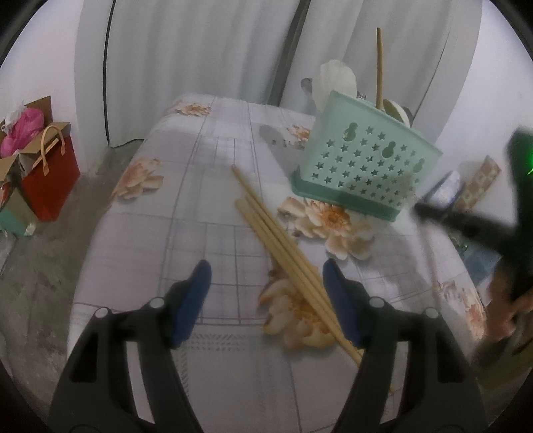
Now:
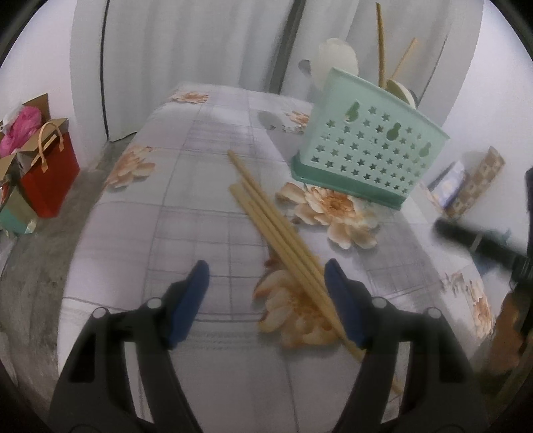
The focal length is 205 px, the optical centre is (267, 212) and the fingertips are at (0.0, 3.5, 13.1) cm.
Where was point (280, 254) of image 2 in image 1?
[281, 264]
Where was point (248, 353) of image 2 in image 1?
[253, 354]
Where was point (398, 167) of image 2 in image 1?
[393, 182]
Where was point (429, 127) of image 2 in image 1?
[423, 144]
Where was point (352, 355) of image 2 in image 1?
[349, 355]
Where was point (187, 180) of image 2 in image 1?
[195, 194]
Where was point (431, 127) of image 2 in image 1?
[425, 144]
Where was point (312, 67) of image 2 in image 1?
[313, 86]
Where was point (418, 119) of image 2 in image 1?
[412, 137]
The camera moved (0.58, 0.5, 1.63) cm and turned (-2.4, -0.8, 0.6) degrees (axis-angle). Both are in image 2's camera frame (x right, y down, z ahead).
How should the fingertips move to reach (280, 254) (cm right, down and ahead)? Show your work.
Match in image 1: (281, 264)
Lens distortion: small
With the camera's turn undone = (281, 264) rotated by (2.4, 0.8, -0.6) degrees = (284, 255)
Parallax in x = 284 - 280 = 4 px, too small to triangulate
Depth ≈ 17.1 cm
Right of the camera = (x - centre x) · depth / focal length = (280 - 267) · 17.1 / 205 = 1.1 cm
Down from the camera = (y - centre y) · depth / focal length = (254 - 212) · 17.1 / 205 = 3.5 cm
From the fingertips = (right, down, depth) - fingertips = (1.1, 3.5, 17.1) - (0.0, 3.5, 13.1) = (1.1, 0.0, 4.0) cm
Would closing now pinch that exact spot? no
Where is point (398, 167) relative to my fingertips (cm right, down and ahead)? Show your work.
Match in image 1: (393, 182)
Lens distortion: too large to triangulate
Depth ≈ 22.5 cm
Right of the camera ≈ 17.2 cm
Down from the camera ≈ -5.9 cm
From the fingertips = (right, down, depth) - fingertips = (17.2, -5.9, 22.5) - (0.0, 3.5, 13.1) = (17.2, -9.4, 9.4) cm
Would closing now pinch that exact spot? no
